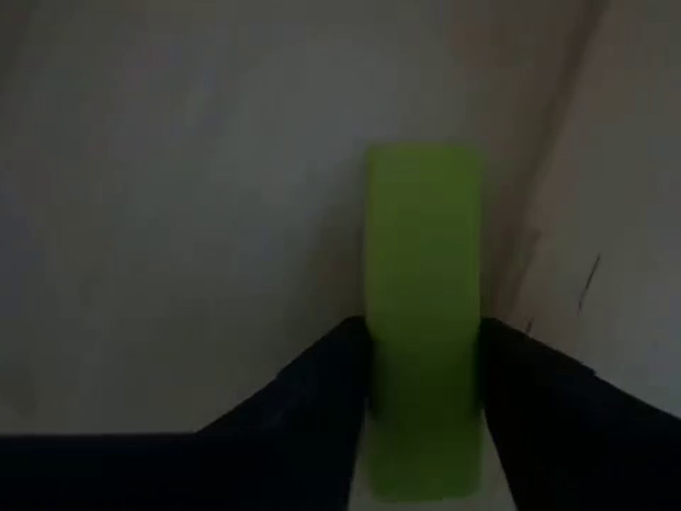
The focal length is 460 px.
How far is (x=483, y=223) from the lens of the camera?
0.347ft

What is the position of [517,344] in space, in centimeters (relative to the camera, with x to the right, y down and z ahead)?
(3.4, 1.7, 8.5)

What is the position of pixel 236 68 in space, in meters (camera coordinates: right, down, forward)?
(-0.023, -0.042, 0.106)

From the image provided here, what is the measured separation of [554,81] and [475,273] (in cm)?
5.2

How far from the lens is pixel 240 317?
10.7 cm

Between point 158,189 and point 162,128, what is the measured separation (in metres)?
0.014

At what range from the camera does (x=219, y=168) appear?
4.18 inches

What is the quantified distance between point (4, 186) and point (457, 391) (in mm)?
107

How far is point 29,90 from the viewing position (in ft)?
0.349

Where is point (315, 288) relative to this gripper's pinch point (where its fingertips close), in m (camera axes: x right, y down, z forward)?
(-0.025, -0.012, -0.001)

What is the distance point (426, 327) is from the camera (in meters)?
0.092

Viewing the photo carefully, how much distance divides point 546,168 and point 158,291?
0.094 m

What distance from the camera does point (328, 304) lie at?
0.349 ft

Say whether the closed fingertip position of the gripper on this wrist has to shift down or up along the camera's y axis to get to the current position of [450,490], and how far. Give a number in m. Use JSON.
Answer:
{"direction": "down", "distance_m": 0.029}

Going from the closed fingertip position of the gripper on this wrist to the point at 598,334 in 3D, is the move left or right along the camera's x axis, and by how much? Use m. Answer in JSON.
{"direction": "right", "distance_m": 0.042}

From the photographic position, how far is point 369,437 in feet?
0.305

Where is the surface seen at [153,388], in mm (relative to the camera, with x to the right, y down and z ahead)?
(-42, 30, 107)

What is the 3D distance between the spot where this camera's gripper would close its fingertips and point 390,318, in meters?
0.019

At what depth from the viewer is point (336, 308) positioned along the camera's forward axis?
106 millimetres

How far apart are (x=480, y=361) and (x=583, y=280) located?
0.117 ft

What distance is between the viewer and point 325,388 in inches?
2.75

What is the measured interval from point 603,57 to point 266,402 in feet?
0.352
